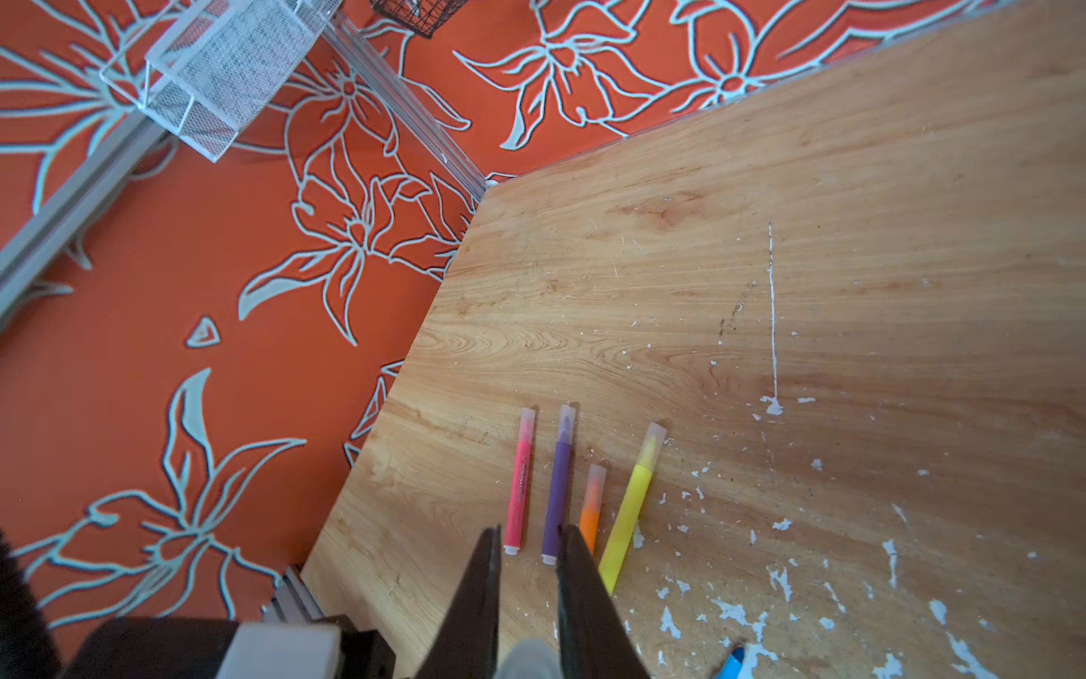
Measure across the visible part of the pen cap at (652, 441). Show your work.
True size ~ 3.5 cm
Edge pixels: (644, 466), (659, 425)
Size in the image = sqrt((659 - 644)**2 + (466 - 425)**2) = 44 px
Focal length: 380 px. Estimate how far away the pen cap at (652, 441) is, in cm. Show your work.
Depth = focal length * true size / size in the image = 380 * 3.5 / 44 = 30.2 cm
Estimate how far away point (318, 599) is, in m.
0.507
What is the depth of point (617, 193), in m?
0.530
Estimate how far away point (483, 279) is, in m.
0.636
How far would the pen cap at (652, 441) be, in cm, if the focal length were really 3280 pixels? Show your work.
Depth = focal length * true size / size in the image = 3280 * 3.5 / 44 = 260.9 cm
